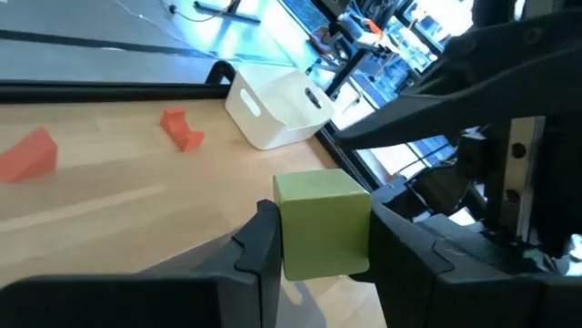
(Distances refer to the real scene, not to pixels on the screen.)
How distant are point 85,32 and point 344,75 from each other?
5.695ft

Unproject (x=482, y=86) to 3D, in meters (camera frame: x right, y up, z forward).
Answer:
(0.070, 0.030, 0.108)

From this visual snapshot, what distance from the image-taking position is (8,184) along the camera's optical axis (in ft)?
0.96

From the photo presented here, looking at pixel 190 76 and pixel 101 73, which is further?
pixel 190 76

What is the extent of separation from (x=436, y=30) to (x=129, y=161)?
4.00 meters

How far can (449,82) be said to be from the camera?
136mm

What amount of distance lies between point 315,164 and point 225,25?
2.82 meters

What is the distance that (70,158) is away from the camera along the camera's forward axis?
0.34 metres

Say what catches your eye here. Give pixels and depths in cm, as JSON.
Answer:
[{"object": "light green block", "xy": [323, 219], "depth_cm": 9.4}]

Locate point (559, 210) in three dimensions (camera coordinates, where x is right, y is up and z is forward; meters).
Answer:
(0.120, -0.019, 0.131)

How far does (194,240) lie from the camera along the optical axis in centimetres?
36.6

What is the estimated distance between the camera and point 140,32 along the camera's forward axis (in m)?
2.07

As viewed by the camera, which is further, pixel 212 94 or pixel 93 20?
pixel 93 20

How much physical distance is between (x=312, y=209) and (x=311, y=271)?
0.02 metres

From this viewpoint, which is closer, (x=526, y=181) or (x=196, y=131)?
(x=526, y=181)

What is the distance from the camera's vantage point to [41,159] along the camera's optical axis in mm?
303

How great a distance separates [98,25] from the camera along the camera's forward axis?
6.114 feet

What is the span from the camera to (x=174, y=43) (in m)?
2.23
